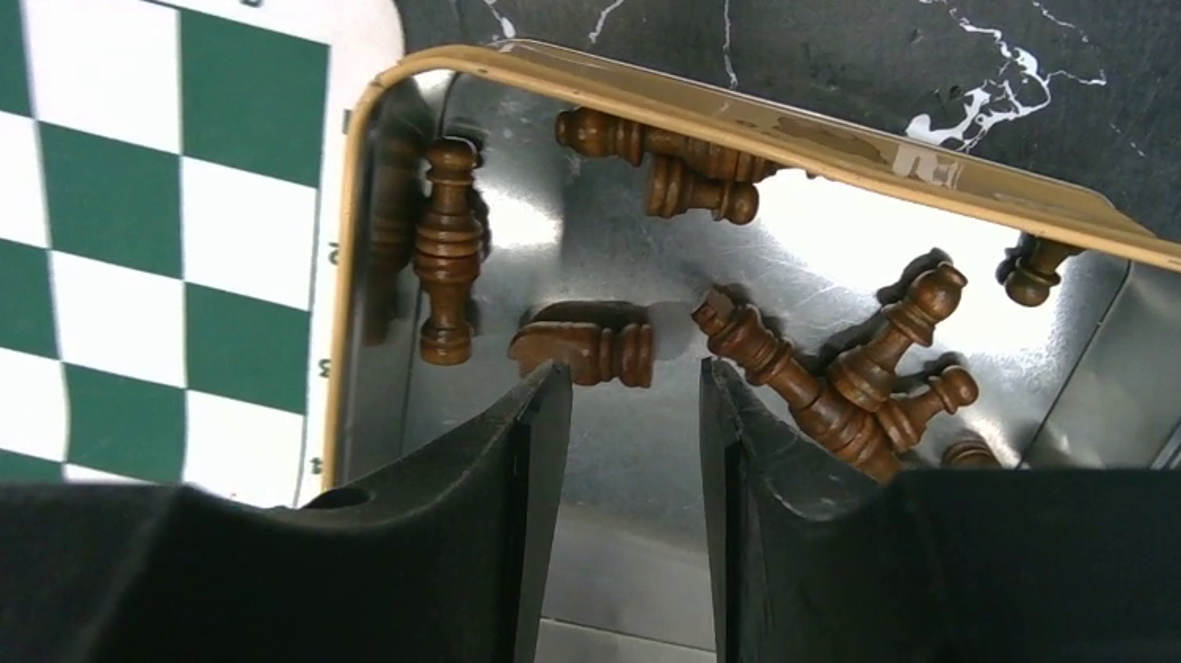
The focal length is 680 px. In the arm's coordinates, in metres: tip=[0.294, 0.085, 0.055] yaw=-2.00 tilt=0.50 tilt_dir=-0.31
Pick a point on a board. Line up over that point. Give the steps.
Board: at (201, 39)
Spot straight below the gripper: (644, 306)
Gap right in the image ≈ -0.108 m
Gap up in the image ≈ 0.068 m
Image right, in the arm's axes = (cos(yaw), sin(yaw)) = (cos(-2.00), sin(-2.00)) = (-0.416, -0.909)
Image up, in the arm's axes = (-sin(yaw), cos(yaw)) = (0.909, -0.416)
Move = gap right × image right + gap up × image up = -0.108 × (-0.416, -0.909) + 0.068 × (0.909, -0.416) = (0.107, 0.070) m
Target = tip + move = (0.294, 0.085) + (0.107, 0.070) = (0.401, 0.155) m
Distance to move = √(0.107² + 0.070²) = 0.128 m
Lined up to begin with (within 0.02 m)? 0.128 ≥ 0.02, so no
